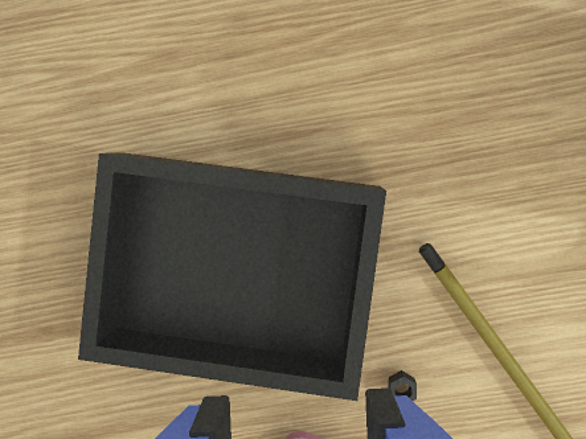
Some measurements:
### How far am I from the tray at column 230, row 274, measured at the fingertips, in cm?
13.1 cm

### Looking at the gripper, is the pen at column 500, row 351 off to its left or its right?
right

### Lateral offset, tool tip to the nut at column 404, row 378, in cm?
5.1 cm right

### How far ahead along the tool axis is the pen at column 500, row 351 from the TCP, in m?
0.116 m

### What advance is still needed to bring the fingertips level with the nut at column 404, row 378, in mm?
120 mm

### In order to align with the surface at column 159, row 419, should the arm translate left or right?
left

